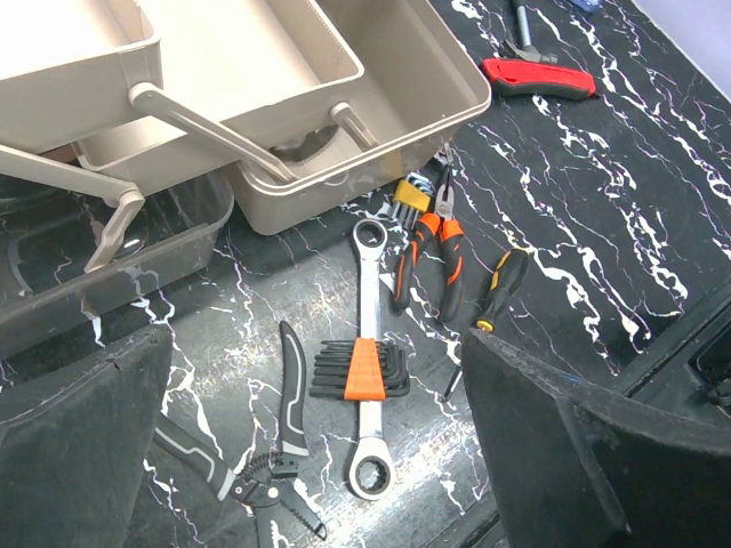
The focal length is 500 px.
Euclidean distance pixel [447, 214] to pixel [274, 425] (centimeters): 24.4
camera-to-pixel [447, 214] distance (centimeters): 46.8
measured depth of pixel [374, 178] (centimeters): 40.8
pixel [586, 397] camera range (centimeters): 9.3
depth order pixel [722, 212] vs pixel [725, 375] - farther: pixel [722, 212]
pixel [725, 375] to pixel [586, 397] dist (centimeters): 50.8
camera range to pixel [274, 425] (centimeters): 37.2
